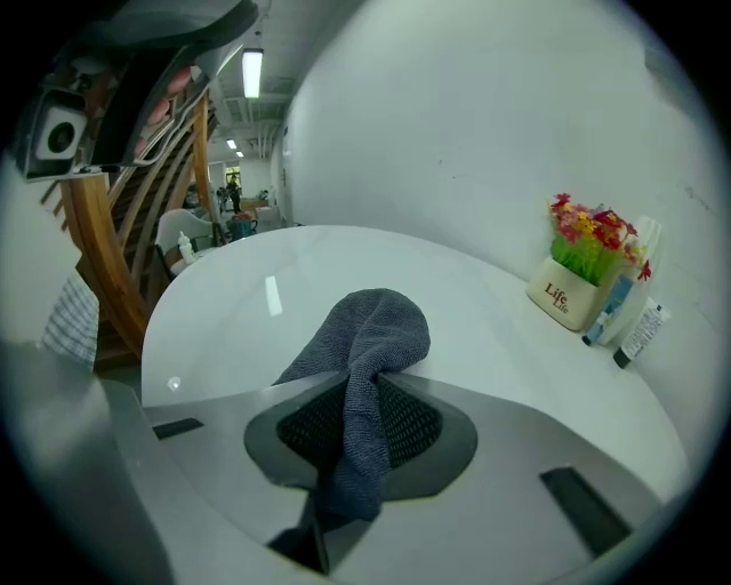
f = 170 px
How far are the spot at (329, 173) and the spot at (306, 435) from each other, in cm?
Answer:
Estimated: 135.5 cm.
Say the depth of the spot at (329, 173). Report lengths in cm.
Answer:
Maybe 106.1 cm.
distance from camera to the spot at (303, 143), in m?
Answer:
1.493 m.
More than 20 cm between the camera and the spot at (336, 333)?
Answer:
no
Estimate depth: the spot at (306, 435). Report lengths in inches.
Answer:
2.4 in, roughly.
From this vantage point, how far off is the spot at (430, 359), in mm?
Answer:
143 mm from the camera.
